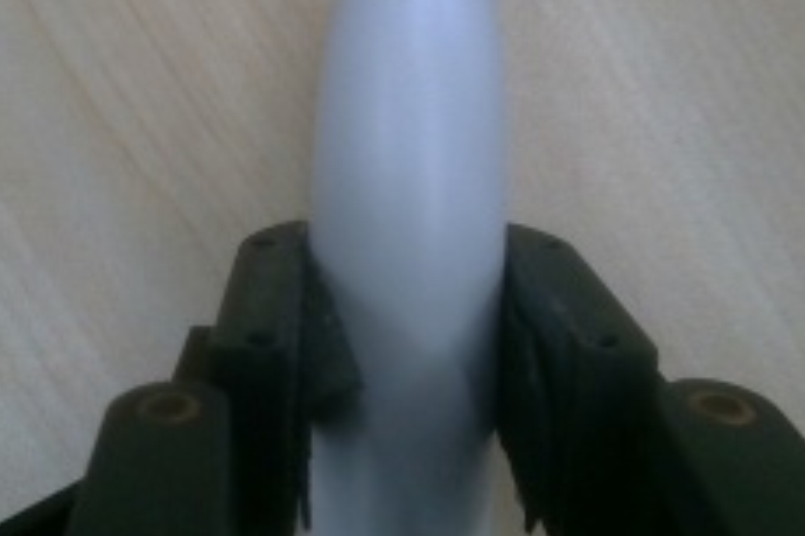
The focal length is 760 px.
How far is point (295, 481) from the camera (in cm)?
7.6
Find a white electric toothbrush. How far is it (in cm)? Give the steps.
Location: (407, 148)
Opposite edges: (312, 230), (501, 232)
Apparent span = √((501 − 312)² + (232 − 230)²) = 189 px
Actual span ≈ 2.1 cm
Depth = focal length × actual span ÷ apparent span = 760 × 2.1 ÷ 189 = 8.4 cm
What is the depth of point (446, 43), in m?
0.08
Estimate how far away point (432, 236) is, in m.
0.08
